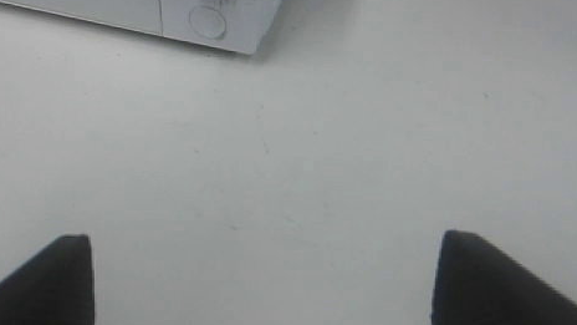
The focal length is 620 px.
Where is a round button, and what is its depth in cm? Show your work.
Location: (207, 21)
Edges: (189, 19), (226, 26)
Apparent size = √((226 - 189)² + (26 - 19)²) = 38 px
True size ≈ 3.5 cm
Depth = focal length · true size / apparent size = 620 · 3.5 / 38 = 57.1 cm
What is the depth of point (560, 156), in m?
0.532
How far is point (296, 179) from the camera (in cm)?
50.2
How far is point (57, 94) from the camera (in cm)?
56.1
